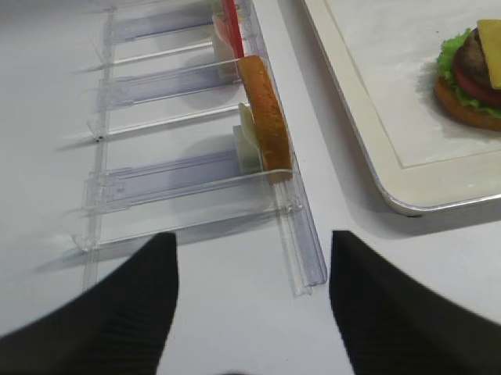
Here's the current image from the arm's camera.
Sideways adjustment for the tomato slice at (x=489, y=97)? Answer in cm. 19 centimeters right
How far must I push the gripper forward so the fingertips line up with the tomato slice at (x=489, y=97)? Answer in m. 0.21 meters
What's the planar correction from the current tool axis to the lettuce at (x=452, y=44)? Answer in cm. 19 centimeters right, then 5 centimeters up
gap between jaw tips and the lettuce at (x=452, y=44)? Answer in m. 0.33 meters
